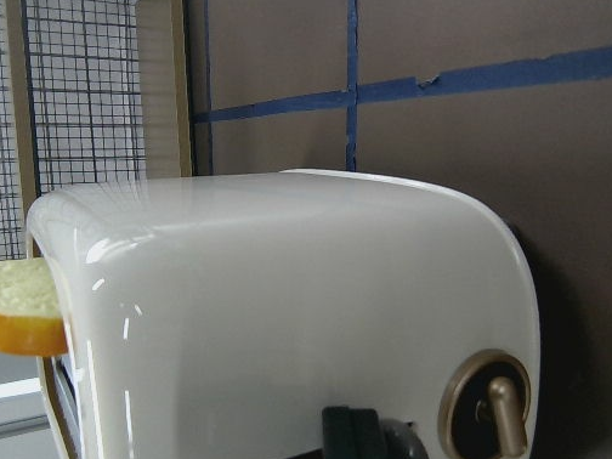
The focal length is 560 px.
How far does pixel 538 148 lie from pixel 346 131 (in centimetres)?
13.3

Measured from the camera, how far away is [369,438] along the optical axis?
0.449 ft

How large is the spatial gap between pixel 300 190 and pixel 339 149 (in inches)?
4.50

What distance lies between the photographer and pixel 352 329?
0.17m

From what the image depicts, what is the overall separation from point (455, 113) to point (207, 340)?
15.5 centimetres

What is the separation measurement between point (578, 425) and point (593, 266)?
0.195 ft

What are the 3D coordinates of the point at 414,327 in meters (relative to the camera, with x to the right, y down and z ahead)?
(0.034, 0.031, 0.177)

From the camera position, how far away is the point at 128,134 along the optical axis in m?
0.70

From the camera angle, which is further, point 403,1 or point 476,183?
point 403,1

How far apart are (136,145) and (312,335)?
1.956 ft

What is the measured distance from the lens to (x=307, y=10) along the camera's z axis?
35.2 cm

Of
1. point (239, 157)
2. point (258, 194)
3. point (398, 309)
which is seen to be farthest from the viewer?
point (239, 157)

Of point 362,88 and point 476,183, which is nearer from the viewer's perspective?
point 476,183

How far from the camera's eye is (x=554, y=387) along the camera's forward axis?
212mm

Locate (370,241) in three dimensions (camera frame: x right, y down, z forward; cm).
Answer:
(2.1, 0.4, 18.3)

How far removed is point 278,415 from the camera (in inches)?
6.15

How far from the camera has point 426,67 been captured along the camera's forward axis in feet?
0.86

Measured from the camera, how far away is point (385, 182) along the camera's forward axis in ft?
0.83

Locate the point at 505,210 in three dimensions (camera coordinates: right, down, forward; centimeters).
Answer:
(8.0, -0.8, 22.7)

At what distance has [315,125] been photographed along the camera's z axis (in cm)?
35.5

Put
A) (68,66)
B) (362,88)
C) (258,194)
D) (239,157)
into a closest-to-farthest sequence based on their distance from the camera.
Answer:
(258,194), (362,88), (239,157), (68,66)

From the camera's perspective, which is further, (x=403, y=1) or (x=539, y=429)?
(x=403, y=1)

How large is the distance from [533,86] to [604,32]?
31mm
